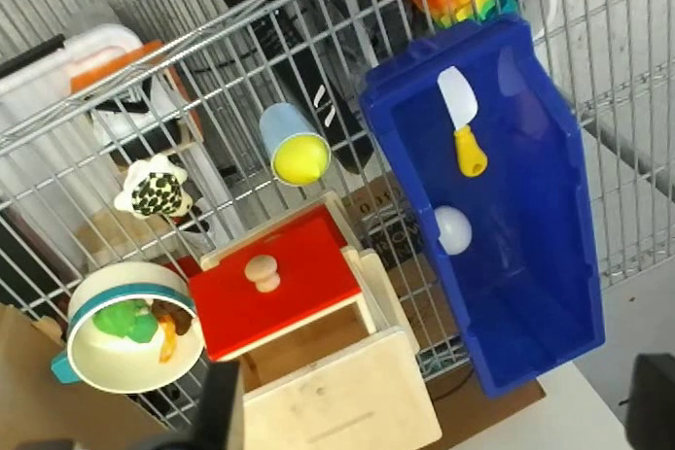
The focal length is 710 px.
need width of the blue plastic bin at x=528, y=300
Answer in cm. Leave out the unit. 13.4
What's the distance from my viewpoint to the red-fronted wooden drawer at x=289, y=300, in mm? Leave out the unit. 493
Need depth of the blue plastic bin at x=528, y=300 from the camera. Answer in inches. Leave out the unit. 30.1
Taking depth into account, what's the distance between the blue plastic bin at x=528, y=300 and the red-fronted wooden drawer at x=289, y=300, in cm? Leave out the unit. 36.9
